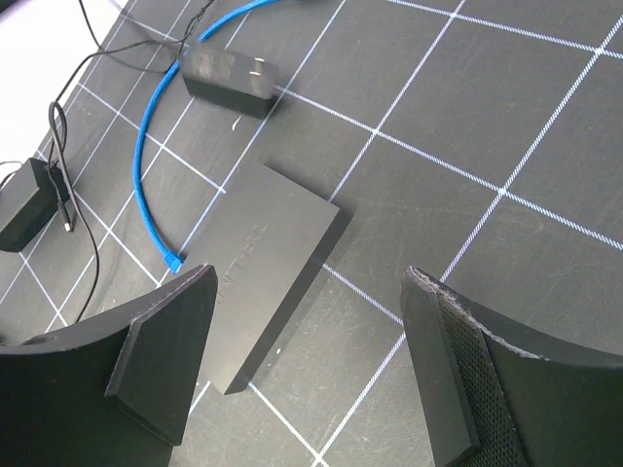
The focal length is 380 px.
Which is nearer to the camera, would you say: the point at (102, 292) or the point at (467, 168)?

The point at (467, 168).

Find the distance between the point at (280, 441) and the point at (66, 380).

About 24.4 cm.

need distance the point at (467, 168) to the point at (49, 96)

About 57.7 cm.

Of the point at (49, 96) and the point at (48, 328), which sits deeper in the scene?

The point at (49, 96).

